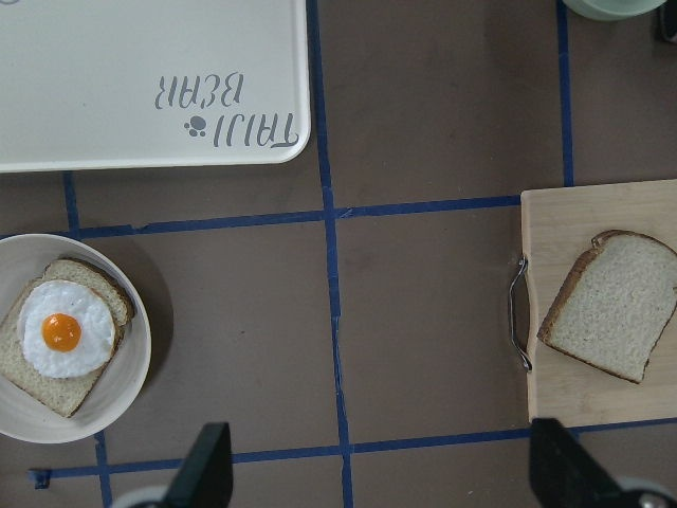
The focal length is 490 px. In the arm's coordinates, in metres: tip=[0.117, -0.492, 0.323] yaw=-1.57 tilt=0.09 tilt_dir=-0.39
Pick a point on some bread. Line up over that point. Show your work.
Bread: pixel (611, 309)
Going straight down, the gripper lands at: (343, 303)
Offset right in the image ~ 0.254 m
Offset up in the image ~ -0.008 m
Image right, in the arm's axes = (cos(yaw), sin(yaw)) = (cos(-1.57), sin(-1.57)) = (0.001, -1.000)
Image up, in the arm's axes = (-sin(yaw), cos(yaw)) = (1.000, 0.001)
Move = offset right * image right + offset up * image up = 0.254 * (0.001, -1.000) + (-0.008) * (1.000, 0.001) = (-0.008, -0.254) m
Goal = tip + move = (0.117, -0.492) + (-0.008, -0.254) = (0.109, -0.746) m
Distance to move = sqrt((-0.008)**2 + (-0.254)**2) = 0.254 m
Already lined up (within 0.02 m)? 0.254 >= 0.02, so no
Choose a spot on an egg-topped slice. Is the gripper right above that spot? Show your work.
Egg-topped slice: pixel (67, 328)
Going straight down, the gripper lands at: (343, 303)
Offset right in the image ~ -0.254 m
Offset up in the image ~ -0.013 m
Image right, in the arm's axes = (cos(yaw), sin(yaw)) = (cos(-1.57), sin(-1.57)) = (0.001, -1.000)
Image up, in the arm's axes = (-sin(yaw), cos(yaw)) = (1.000, 0.001)
Move = offset right * image right + offset up * image up = -0.254 * (0.001, -1.000) + (-0.013) * (1.000, 0.001) = (-0.013, 0.254) m
Goal = tip + move = (0.117, -0.492) + (-0.013, 0.254) = (0.104, -0.238) m
Distance to move = sqrt((-0.013)**2 + 0.254**2) = 0.254 m
Lined up (within 0.02 m)? 0.254 >= 0.02, so no
